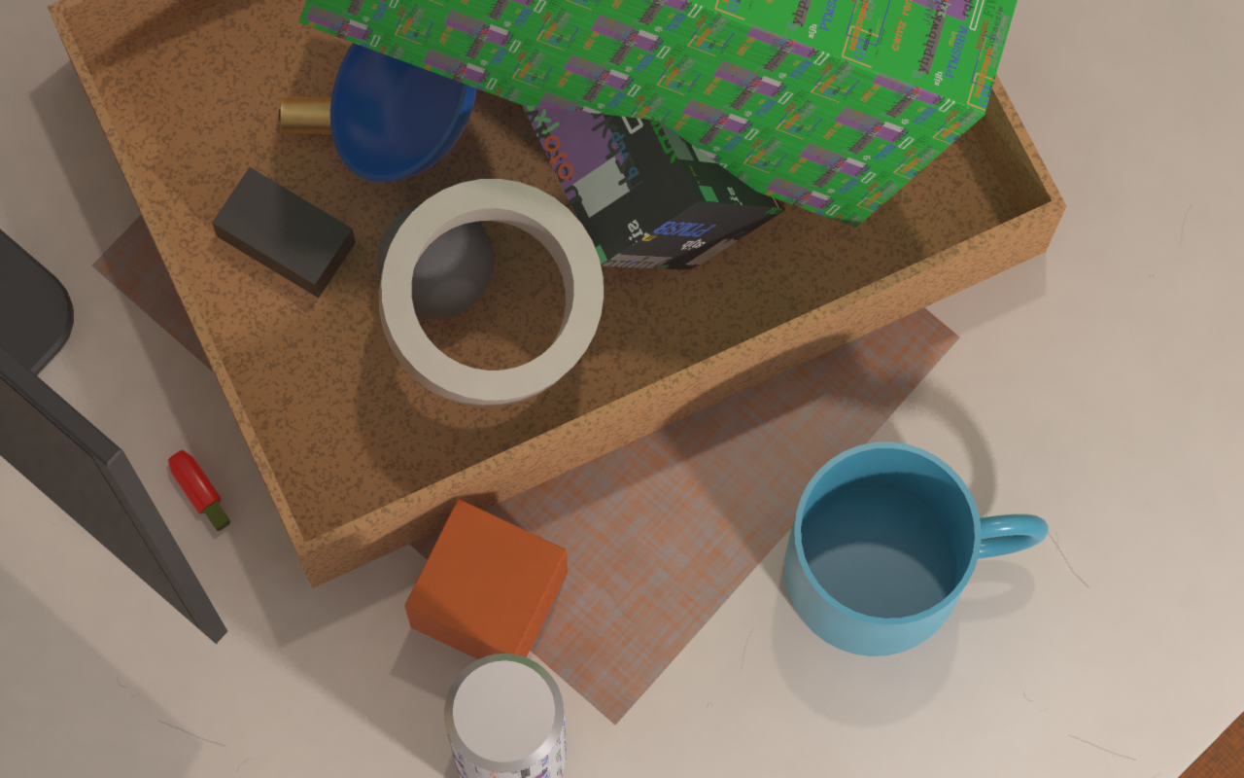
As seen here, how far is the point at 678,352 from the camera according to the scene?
164.7 cm

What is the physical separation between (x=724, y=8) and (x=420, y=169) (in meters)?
0.24

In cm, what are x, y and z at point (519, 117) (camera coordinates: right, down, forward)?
(-5.2, -13.6, 167.7)

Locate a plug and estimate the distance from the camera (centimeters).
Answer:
(197, 488), 162.0 centimeters

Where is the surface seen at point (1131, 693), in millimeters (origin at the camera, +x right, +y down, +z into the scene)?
(246, 147, 1609)

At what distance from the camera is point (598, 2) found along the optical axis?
1445 mm

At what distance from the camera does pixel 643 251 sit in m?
1.58

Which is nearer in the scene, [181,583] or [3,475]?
[181,583]

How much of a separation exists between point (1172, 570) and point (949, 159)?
23.4 centimetres

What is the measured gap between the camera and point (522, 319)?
5.414 ft

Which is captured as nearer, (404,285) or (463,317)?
(404,285)

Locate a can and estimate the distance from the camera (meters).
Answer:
(506, 720), 1.468 meters

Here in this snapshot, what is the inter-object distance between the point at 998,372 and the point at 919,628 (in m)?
0.16

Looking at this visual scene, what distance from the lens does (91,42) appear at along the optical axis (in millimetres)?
1663

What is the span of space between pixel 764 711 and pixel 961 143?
0.999 ft

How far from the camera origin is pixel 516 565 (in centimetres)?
156.4

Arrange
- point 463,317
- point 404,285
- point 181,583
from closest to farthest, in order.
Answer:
point 181,583, point 404,285, point 463,317

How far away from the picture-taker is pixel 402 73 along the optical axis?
1654 mm

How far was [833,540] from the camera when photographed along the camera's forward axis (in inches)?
63.86
